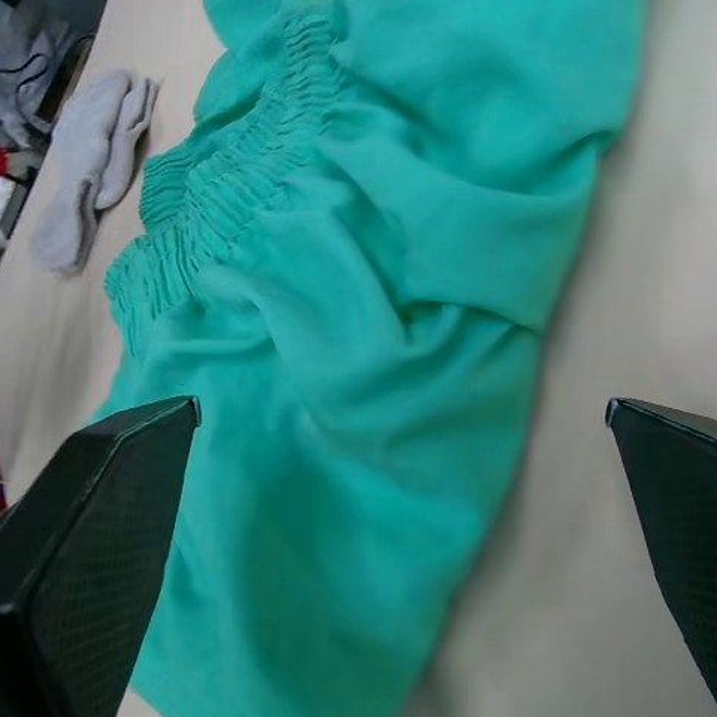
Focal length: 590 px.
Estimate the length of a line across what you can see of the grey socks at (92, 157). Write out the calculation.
Physical size ≈ 17.7 cm
Edge pixels: (58, 271), (119, 69)
Size in pixels = √((119 − 58)² + (271 − 69)²) = 211 px
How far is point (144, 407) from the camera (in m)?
0.093
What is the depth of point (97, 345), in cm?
36.2
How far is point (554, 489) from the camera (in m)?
0.113
